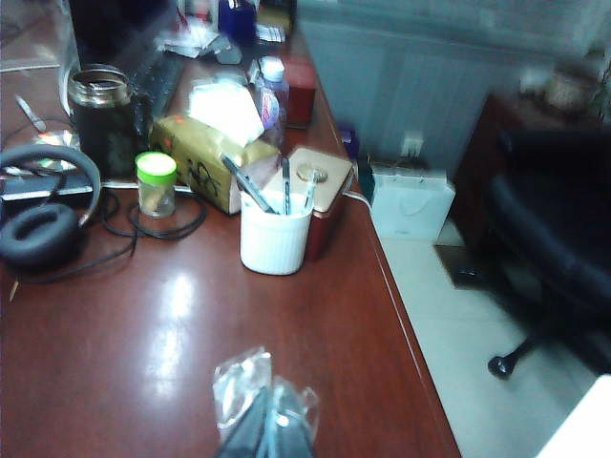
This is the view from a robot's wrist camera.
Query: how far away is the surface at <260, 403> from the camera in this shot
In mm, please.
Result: I'd estimate 104 mm.
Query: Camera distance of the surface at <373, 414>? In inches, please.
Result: 17.4 in, roughly.
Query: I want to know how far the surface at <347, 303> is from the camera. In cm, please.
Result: 55.4 cm from the camera.
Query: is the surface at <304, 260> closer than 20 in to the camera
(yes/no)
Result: No
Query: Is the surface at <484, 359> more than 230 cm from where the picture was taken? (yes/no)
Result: No
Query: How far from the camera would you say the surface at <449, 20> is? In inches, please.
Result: 59.5 in from the camera.
